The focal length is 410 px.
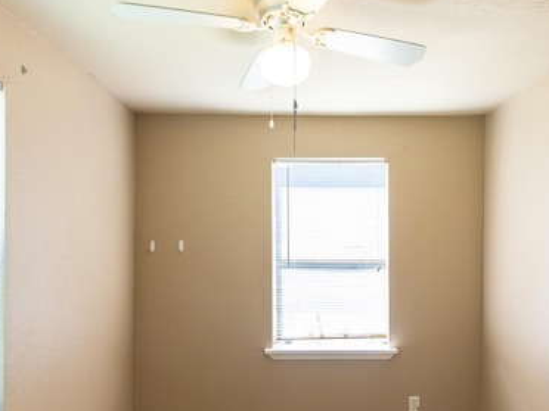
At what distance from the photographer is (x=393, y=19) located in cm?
162

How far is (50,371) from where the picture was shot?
68.3 inches

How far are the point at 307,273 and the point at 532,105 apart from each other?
5.27ft

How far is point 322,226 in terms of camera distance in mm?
2776

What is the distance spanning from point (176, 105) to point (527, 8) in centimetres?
188

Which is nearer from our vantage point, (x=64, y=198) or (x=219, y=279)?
(x=64, y=198)

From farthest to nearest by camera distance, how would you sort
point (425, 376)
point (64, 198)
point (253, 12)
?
point (425, 376)
point (64, 198)
point (253, 12)

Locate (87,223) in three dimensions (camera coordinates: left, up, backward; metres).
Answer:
(0.96, -0.10, -2.13)

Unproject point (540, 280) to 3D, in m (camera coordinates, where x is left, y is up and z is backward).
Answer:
(-1.38, -0.40, -2.04)

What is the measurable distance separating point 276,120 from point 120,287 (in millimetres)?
1480

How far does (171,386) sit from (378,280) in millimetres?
1562

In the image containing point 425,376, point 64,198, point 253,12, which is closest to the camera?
point 253,12

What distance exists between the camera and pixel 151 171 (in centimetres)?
276

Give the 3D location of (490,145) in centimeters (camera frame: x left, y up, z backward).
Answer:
(-140, 38, -266)

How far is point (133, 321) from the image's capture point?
2651 mm

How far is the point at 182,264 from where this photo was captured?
106 inches

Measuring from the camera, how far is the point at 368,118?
2802 mm

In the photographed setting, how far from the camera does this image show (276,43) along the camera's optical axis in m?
1.38

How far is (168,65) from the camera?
205cm

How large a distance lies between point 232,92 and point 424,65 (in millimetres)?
1019

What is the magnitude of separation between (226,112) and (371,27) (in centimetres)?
127

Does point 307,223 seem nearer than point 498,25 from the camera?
No

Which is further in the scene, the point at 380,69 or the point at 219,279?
the point at 219,279
